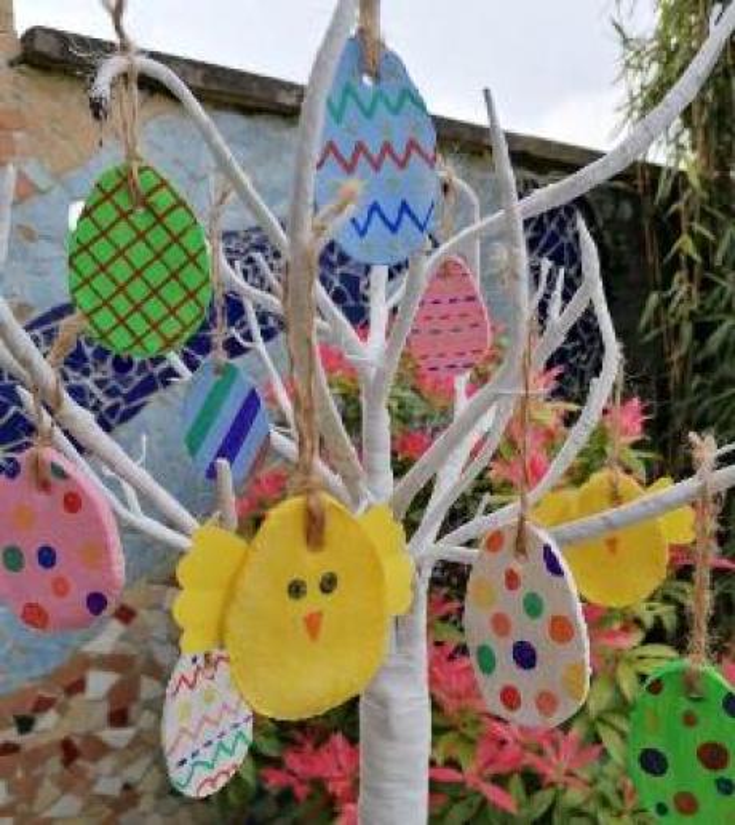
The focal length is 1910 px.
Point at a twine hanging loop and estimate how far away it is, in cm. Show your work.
Position in the image: (703, 555)
Edge pixels: (697, 693), (707, 437)
Span in the image = √((707 - 697)² + (693 - 437)²) = 256 px
Physical span ≈ 9.4 cm
Depth = focal length · physical span / span in the image = 1910 · 9.4 / 256 = 70.1 cm
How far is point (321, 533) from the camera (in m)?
0.651
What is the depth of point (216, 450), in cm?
84.2
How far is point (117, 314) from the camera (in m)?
0.762
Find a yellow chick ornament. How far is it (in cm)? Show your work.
Position in the image: (296, 605)
Edge pixels: (181, 640), (411, 573)
Span in the image = √((411 - 181)² + (640 - 573)²) = 240 px
Physical span ≈ 8.2 cm
Depth = focal length · physical span / span in the image = 1910 · 8.2 / 240 = 65.3 cm
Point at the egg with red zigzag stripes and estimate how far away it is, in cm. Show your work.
Position in the image: (379, 159)
Edge pixels: (358, 39), (392, 263)
Span in the image = √((392 - 358)² + (263 - 39)²) = 227 px
Physical span ≈ 8.7 cm
Depth = focal length · physical span / span in the image = 1910 · 8.7 / 227 = 73.2 cm
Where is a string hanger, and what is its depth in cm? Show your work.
Position in the image: (307, 382)
Edge pixels: (307, 542), (349, 181)
Span in the image = √((349 - 307)² + (542 - 181)²) = 363 px
Physical span ≈ 12.3 cm
Depth = focal length · physical span / span in the image = 1910 · 12.3 / 363 = 64.7 cm
